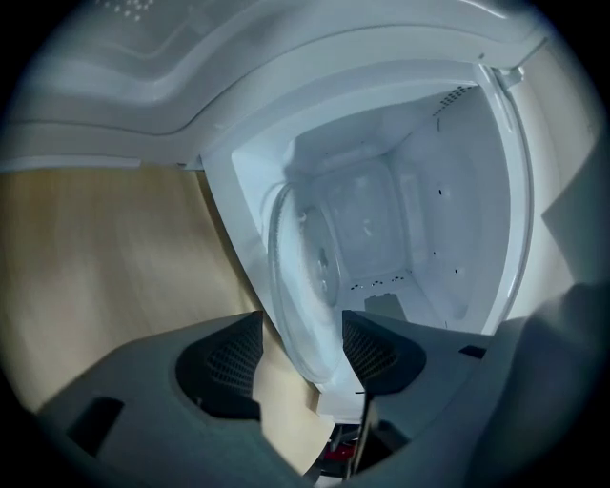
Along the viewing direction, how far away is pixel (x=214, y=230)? 10.8cm
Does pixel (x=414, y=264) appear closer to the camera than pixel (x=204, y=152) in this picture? No
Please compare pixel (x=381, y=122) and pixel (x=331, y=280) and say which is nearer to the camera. Pixel (x=381, y=122)
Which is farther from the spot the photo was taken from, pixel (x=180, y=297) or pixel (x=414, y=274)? Pixel (x=414, y=274)
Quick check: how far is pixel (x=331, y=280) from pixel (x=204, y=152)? 24.6cm
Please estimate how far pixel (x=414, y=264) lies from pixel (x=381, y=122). 29.0cm
